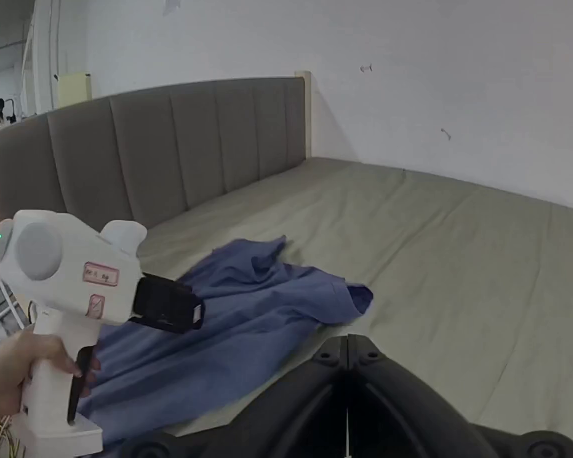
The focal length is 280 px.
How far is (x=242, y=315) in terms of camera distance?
15.50 inches

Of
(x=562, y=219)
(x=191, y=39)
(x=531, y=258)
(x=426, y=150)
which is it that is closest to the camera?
(x=531, y=258)

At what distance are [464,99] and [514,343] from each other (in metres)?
0.84

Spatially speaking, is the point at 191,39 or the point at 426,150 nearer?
the point at 426,150

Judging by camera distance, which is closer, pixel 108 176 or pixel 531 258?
pixel 531 258

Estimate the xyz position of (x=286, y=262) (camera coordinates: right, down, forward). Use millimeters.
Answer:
(0, 64, 544)

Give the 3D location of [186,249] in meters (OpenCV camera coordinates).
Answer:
(-0.225, 0.046, 0.619)

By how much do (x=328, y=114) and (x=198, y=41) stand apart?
981 millimetres

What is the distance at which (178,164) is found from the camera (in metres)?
0.74

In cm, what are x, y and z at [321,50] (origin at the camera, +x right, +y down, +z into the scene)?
(11.6, -74.0, 102.4)

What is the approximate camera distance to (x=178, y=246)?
2.088ft

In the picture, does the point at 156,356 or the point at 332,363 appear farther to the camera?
the point at 156,356

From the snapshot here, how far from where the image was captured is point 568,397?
19.3 cm

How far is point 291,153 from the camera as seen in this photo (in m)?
1.12

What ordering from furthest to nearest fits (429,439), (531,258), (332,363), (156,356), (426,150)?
(426,150)
(531,258)
(156,356)
(332,363)
(429,439)

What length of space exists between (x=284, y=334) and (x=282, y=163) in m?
0.83

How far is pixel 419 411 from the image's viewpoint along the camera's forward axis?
0.06 m

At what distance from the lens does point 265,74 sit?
1.24 metres

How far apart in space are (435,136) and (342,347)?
1.03m

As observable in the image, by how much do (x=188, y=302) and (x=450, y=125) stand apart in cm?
98.8

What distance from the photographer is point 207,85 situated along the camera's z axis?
74.6 cm

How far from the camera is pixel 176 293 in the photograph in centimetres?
29.6

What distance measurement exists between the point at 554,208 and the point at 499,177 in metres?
0.24
